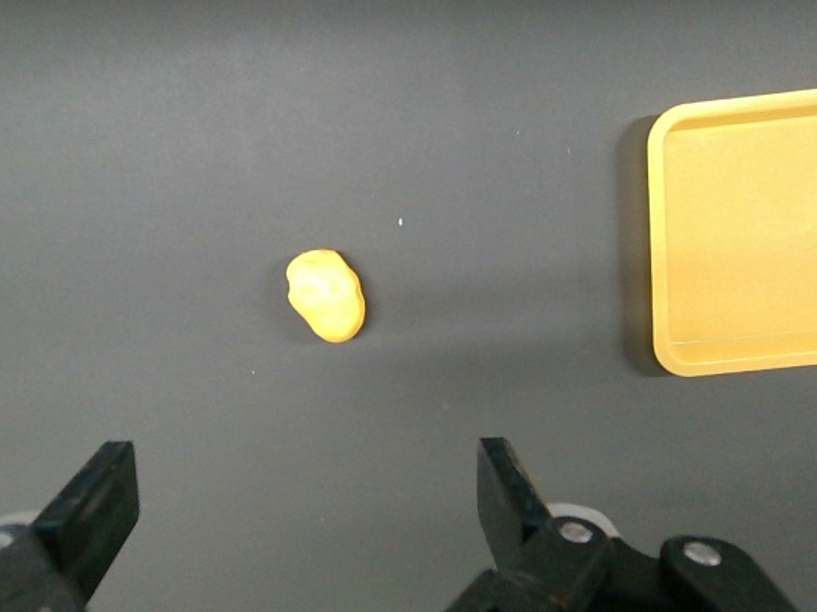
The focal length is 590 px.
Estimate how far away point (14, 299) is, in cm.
61.0
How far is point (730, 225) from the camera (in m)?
0.573
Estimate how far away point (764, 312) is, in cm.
58.7
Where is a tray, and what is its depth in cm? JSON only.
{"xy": [734, 163], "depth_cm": 56.5}
